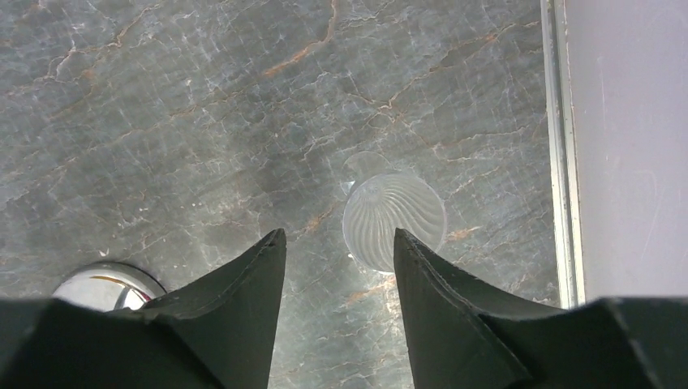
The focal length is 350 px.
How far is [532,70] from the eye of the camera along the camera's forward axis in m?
0.36

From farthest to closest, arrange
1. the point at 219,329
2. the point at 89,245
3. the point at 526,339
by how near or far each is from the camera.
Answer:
the point at 89,245, the point at 219,329, the point at 526,339

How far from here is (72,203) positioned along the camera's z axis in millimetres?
390

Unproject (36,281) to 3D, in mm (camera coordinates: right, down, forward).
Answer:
(-358, 101, 407)

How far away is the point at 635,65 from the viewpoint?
295 mm

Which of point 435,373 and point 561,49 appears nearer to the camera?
point 435,373

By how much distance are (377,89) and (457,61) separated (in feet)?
0.29

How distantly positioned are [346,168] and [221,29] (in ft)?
0.63

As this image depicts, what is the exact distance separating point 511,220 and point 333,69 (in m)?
0.26

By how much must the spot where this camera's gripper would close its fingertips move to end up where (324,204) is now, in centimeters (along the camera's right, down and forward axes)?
(-1.8, -0.7, 24.0)

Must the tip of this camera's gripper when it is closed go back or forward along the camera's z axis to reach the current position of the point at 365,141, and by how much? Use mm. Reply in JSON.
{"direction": "forward", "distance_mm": 228}

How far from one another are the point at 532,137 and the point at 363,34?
0.693 feet

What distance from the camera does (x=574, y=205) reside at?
0.39 meters

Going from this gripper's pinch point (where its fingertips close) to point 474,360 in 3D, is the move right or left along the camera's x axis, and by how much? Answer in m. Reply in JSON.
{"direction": "right", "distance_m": 0.025}

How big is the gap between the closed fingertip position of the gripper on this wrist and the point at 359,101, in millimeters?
251

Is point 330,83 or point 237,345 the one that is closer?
point 237,345

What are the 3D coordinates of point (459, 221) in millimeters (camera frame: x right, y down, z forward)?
(131, 29, 392)

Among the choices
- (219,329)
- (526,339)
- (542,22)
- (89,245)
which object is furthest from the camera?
(89,245)

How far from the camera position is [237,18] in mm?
357

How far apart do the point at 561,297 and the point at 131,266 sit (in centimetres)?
50.4

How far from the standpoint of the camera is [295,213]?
0.39m

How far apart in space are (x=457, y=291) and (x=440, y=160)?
1.035ft

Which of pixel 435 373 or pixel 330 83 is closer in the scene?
pixel 435 373

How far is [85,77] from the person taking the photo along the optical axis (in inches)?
14.46

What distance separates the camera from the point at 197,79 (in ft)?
1.21

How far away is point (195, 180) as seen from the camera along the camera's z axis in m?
0.39

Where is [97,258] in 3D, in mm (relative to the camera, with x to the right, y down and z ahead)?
(-283, 73, 402)
